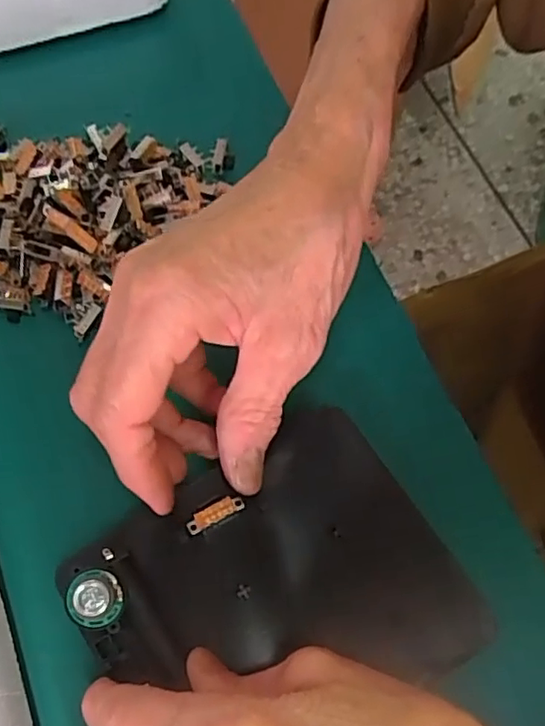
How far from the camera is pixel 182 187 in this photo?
0.312 m

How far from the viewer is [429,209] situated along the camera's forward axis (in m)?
1.371

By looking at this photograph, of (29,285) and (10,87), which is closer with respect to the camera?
(29,285)

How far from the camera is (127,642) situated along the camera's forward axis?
19.0 centimetres

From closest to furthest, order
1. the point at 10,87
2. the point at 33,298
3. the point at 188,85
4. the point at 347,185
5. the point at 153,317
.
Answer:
the point at 153,317, the point at 347,185, the point at 33,298, the point at 10,87, the point at 188,85

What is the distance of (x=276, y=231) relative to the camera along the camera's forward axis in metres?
0.198

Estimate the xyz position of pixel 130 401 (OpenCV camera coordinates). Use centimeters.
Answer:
(-4.6, 1.4, 18.7)

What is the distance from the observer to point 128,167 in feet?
1.020

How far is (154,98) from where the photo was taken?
1.373ft

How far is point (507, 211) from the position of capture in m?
1.378

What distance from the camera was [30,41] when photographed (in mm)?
367

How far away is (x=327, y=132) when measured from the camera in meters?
0.220

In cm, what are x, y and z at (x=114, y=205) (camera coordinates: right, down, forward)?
(-7.5, -6.6, 29.2)

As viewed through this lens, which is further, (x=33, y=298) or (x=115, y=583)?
(x=33, y=298)

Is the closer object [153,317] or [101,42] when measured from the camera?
[153,317]

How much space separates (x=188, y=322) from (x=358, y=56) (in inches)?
4.38

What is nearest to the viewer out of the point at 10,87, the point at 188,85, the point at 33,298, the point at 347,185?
the point at 347,185

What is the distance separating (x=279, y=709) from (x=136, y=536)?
11.8 cm

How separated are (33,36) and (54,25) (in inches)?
0.50

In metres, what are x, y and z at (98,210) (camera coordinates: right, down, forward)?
(-0.083, -0.065, 0.294)

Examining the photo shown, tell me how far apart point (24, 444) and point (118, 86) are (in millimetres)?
246

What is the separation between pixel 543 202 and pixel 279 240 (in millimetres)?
1319

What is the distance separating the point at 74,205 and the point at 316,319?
153mm
